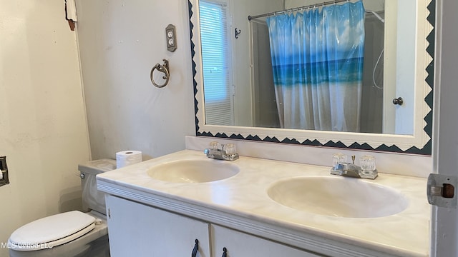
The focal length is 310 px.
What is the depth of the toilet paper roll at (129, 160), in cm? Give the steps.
Edge pixels: (115, 160), (142, 156)
Actual size: about 14.7 cm
Size in the image = sqrt((142 - 115)^2 + (160 - 156)^2) = 27 px
Depth = focal length * actual size / size in the image = 310 * 14.7 / 27 = 168.8 cm
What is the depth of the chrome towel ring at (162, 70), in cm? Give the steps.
Edge pixels: (162, 59), (162, 87)
Actual size: about 15.7 cm
Size in the image = 87 - 59 = 28 px
Depth = focal length * actual size / size in the image = 310 * 15.7 / 28 = 173.8 cm
